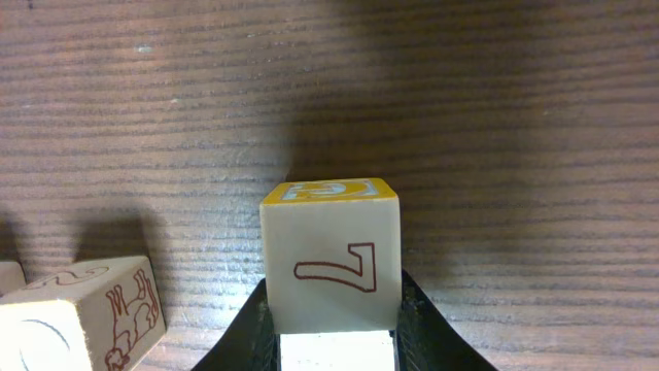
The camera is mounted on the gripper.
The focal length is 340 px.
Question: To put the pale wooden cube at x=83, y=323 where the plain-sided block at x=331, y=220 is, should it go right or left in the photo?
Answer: right

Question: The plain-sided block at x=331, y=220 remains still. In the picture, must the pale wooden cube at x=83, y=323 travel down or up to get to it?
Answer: up

